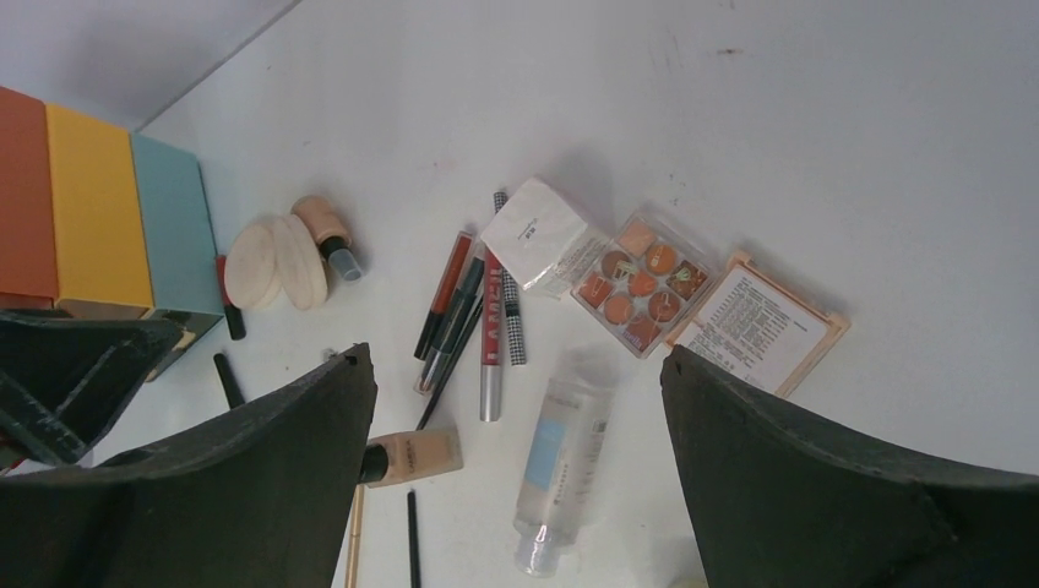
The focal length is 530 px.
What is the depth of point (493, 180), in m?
0.407
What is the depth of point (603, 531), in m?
0.325
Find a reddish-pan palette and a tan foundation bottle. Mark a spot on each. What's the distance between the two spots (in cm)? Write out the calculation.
Reddish-pan palette: pixel (643, 284), depth: about 32.5 cm
Tan foundation bottle: pixel (409, 456), depth: about 34.3 cm
Gap across the image: about 18.5 cm
Depth gap = 34.3 - 32.5 = 1.8 cm
Distance = sqrt(gap across the image^2 + depth gap^2) = sqrt(18.5^2 + 1.8^2) = 18.6 cm
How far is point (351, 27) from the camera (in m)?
0.526
